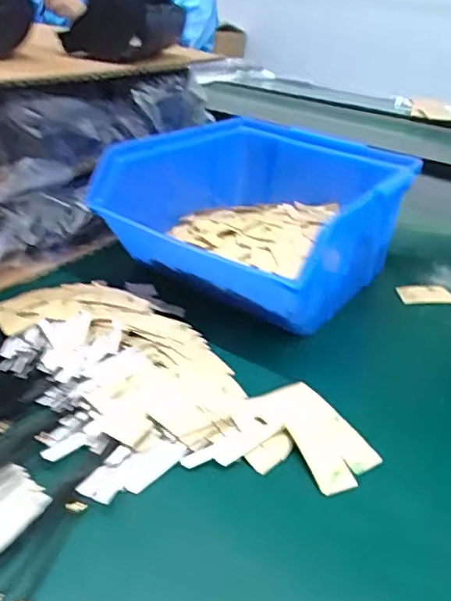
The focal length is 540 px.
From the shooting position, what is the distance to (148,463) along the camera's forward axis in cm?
17.5

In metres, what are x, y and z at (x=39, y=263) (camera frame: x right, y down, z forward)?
(-0.096, -0.019, 0.279)

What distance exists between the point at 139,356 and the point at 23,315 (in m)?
0.059

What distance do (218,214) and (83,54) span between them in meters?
0.113

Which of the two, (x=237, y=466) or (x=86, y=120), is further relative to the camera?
(x=86, y=120)

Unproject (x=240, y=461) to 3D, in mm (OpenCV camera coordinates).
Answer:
(5, 54, 182)

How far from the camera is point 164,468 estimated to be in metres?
0.176

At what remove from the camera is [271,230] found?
27.7cm

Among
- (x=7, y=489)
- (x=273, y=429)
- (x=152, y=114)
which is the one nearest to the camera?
(x=7, y=489)

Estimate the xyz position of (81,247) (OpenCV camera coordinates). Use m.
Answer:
(-0.079, -0.029, 0.296)

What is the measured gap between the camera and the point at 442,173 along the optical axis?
0.625 meters

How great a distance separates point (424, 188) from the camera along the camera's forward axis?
2.058 ft

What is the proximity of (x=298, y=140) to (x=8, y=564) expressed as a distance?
265 mm

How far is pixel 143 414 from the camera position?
188mm

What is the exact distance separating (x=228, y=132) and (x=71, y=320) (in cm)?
15.9

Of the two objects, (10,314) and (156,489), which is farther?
(10,314)

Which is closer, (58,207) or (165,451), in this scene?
(165,451)

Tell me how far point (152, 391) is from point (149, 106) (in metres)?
0.173

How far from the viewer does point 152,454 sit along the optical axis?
6.99 inches

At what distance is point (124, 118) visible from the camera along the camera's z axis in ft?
0.951

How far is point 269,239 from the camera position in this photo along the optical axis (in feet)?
0.885

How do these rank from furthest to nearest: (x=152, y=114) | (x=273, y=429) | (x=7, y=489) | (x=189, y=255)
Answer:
(x=152, y=114) > (x=189, y=255) > (x=273, y=429) > (x=7, y=489)

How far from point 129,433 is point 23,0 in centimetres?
21.3
